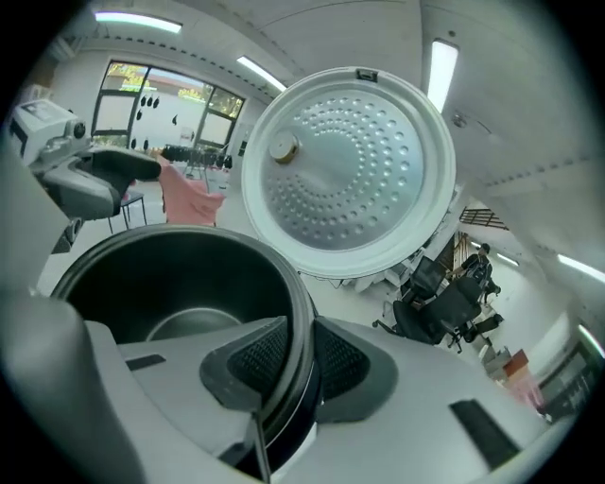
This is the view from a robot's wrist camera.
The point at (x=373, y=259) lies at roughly fourteen centimetres from the camera.
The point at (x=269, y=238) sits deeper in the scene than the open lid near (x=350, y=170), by five centimetres.
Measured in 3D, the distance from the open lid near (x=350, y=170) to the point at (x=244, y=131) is four hundred twelve centimetres.
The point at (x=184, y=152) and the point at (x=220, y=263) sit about two hundred ninety-eight centimetres from each other.
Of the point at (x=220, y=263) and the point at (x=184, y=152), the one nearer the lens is the point at (x=220, y=263).
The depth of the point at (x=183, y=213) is one hundred sixteen centimetres.
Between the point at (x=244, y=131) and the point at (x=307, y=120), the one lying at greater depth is the point at (x=244, y=131).
